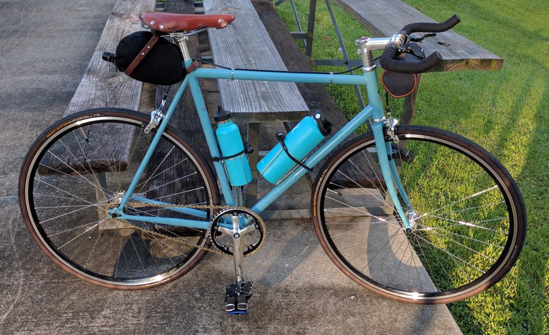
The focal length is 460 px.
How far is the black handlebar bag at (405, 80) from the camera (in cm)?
190.0
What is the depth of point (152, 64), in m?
2.00
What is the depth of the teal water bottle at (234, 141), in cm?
217.0
